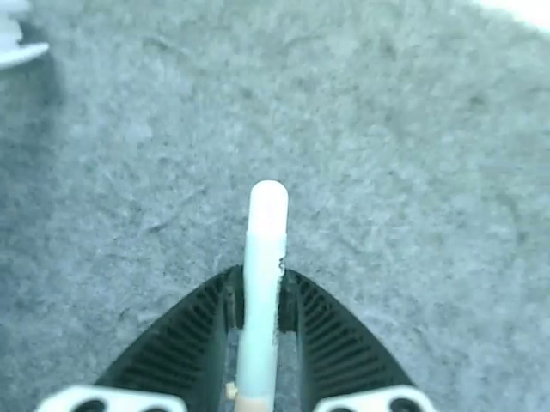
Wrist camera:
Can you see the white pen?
Yes
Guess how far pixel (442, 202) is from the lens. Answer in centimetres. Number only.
15.0
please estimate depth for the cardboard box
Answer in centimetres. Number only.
Not in view
